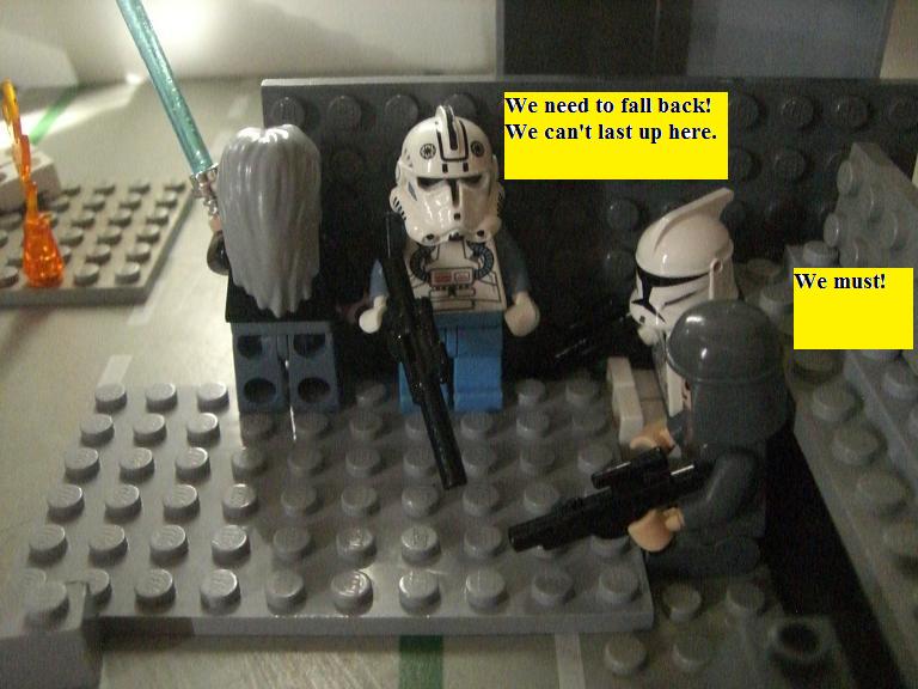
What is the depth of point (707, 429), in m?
0.113
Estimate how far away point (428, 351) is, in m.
0.131
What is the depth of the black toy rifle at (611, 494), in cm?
11.6
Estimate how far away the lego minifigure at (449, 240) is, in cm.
14.4
